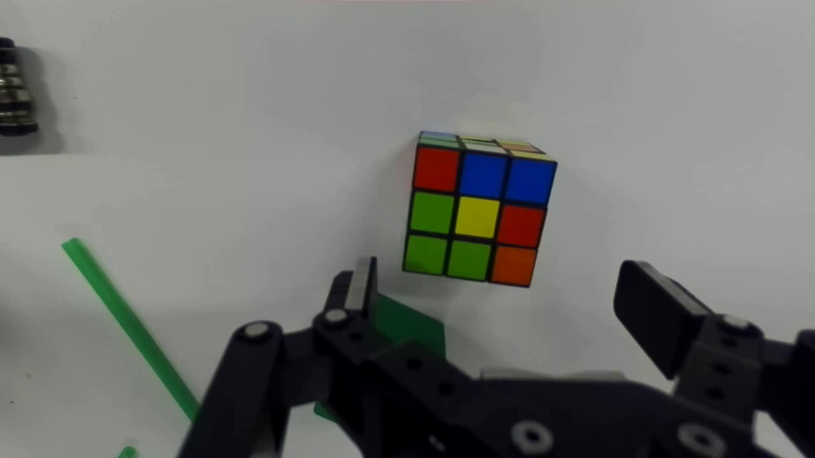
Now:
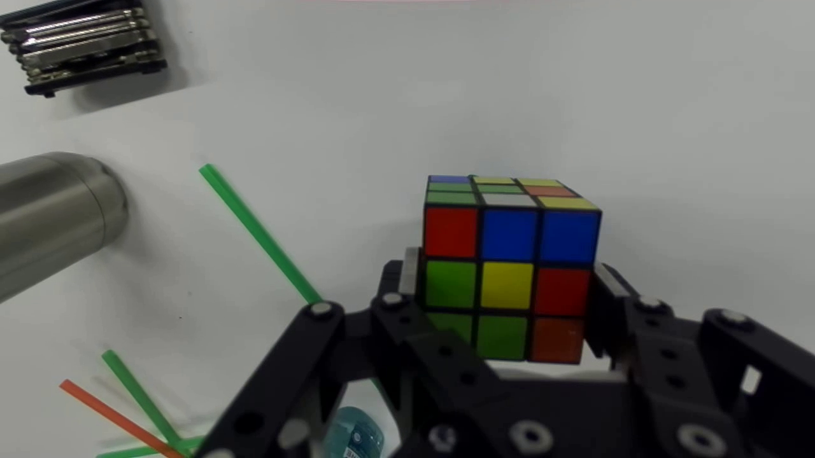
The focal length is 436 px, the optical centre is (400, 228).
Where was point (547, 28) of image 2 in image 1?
hidden
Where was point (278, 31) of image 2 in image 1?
[178, 117]
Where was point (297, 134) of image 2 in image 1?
[186, 221]
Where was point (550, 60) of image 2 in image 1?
hidden
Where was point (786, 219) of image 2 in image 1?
[643, 359]
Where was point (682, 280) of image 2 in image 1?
hidden
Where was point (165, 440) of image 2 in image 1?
out of view
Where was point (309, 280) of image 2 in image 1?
[182, 373]
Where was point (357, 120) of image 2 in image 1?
[255, 218]
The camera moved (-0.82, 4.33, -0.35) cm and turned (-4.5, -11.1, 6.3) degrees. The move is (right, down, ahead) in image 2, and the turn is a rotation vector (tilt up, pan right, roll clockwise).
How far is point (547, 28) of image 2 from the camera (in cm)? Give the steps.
Same point in image 1: hidden, so can't triangulate
Depth ≈ 21.3 cm
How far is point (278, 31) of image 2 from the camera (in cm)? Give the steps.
Same point in image 1: (178, 117)
Lens distortion: small
With the camera's turn undone = (178, 117) rotated by (4.5, 11.1, -6.3) degrees = (261, 109)
Disparity in y = 109 − 31 = 78 px
Pixels from centre = 109 − 228 = -119 px
Depth = (focal length × move down − pixels from centre × move ahead) ÷ disparity = (436 × 4.33 − (-119) × (-0.35)) ÷ 78 = (1887.88 − 41.65) ÷ 78 = 1846.23 ÷ 78 = 23.7 cm
